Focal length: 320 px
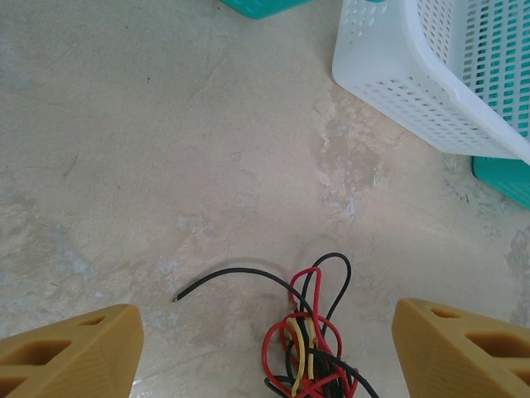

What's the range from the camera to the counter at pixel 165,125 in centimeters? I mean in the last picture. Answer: approx. 21.0 centimetres
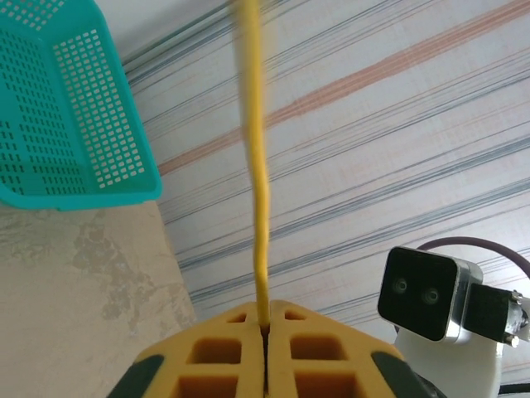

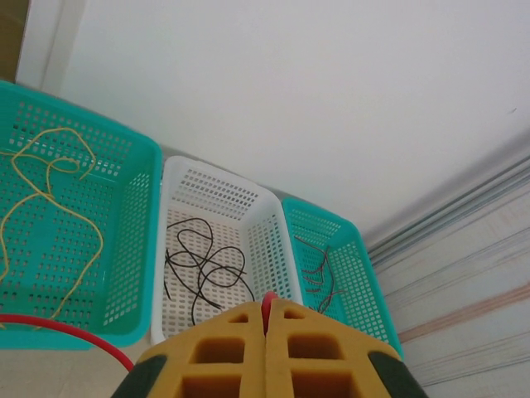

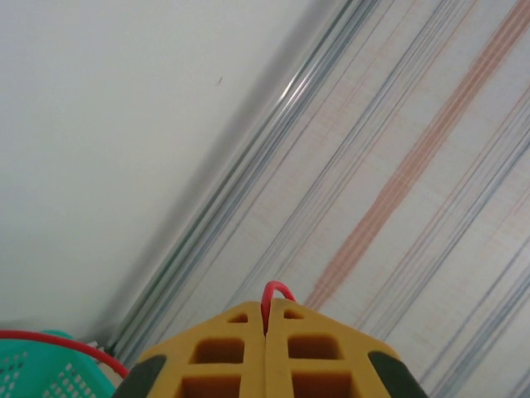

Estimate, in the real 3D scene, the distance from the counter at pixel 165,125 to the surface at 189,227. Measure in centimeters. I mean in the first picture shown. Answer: approx. 6.9 centimetres
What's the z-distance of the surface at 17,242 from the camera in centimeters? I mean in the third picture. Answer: approx. 43.8 centimetres
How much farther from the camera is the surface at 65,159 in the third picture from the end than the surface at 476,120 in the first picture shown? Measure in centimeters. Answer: 25.2 centimetres
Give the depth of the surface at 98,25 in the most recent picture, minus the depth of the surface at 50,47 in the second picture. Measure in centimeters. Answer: -19.9 centimetres
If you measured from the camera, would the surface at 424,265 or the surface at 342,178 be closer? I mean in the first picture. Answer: the surface at 342,178
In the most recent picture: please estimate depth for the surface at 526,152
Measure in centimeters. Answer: approx. 48.4 centimetres
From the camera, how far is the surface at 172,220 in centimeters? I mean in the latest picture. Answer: approx. 63.8 centimetres
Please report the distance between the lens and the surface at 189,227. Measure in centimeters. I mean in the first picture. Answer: approx. 21.4 centimetres
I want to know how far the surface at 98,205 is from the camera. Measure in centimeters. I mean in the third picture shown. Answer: approx. 54.4 centimetres
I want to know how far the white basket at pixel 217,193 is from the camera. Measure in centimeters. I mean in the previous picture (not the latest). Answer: approx. 66.3 centimetres
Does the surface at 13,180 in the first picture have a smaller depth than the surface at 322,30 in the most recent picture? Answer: yes
